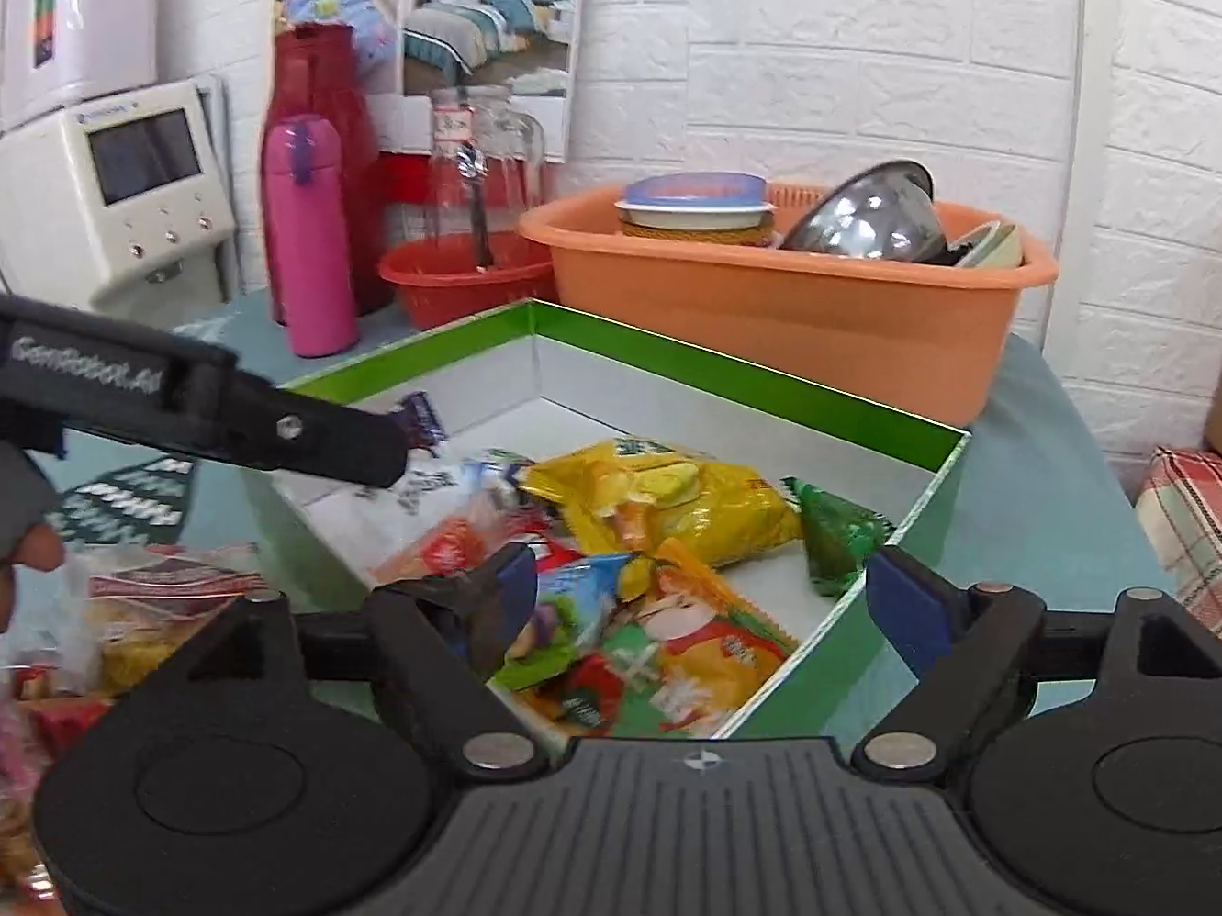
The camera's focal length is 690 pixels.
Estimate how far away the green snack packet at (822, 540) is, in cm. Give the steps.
Actual size ~ 3.3 cm
Edges: (809, 571), (842, 497)
Size in the image = sqrt((842 - 809)**2 + (571 - 497)**2) = 81 px
Distance = focal length * actual size / size in the image = 690 * 3.3 / 81 = 28.1 cm
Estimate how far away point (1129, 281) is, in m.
0.539
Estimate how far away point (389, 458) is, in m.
0.159
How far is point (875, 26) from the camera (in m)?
0.507
